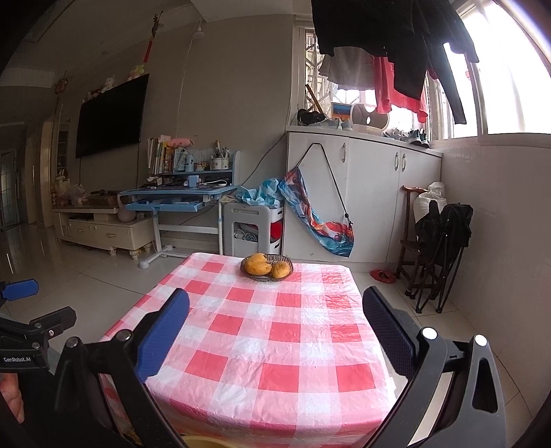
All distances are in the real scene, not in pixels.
distance between the point at x=423, y=248 and the point at x=258, y=74: 1.70 m
camera-to-point at x=264, y=54 distance: 1.29 m
the point at x=165, y=293 / the point at x=299, y=148 distance: 1.17 m
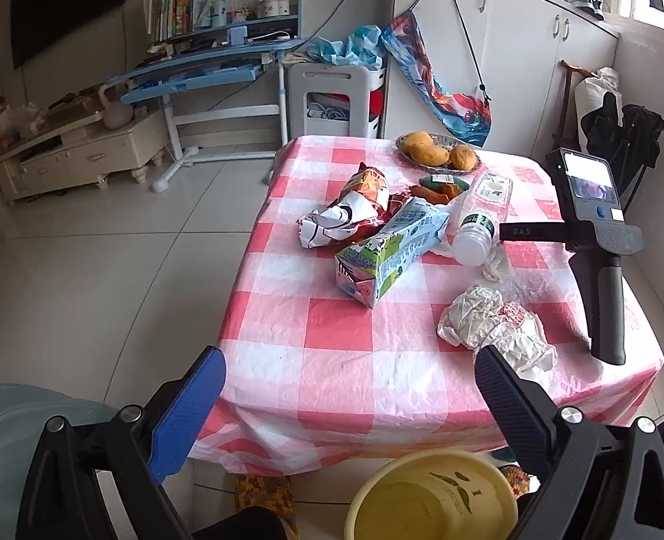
distance between the point at x=374, y=493 and the point at x=444, y=63: 1.43 m
camera-to-point at x=208, y=421 distance: 0.23 m
the point at x=470, y=126 / the point at x=478, y=63 distance: 0.29 m
